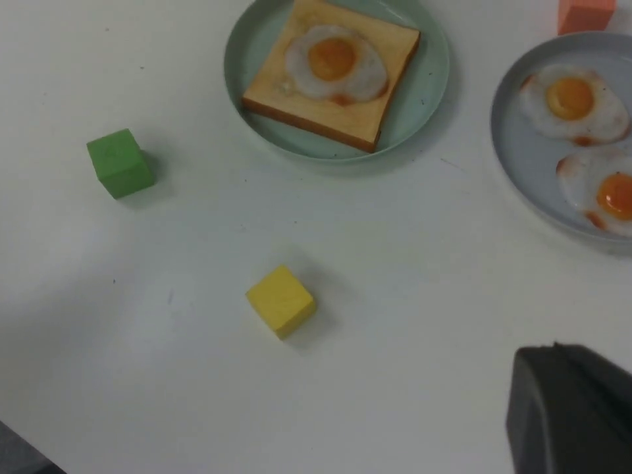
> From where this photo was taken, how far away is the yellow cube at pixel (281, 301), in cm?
42.9 cm
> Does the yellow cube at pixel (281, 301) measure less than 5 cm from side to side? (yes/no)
yes
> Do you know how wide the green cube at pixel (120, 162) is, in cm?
4.0 cm
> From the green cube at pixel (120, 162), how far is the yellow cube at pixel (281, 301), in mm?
169 mm
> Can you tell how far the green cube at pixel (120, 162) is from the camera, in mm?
467 mm
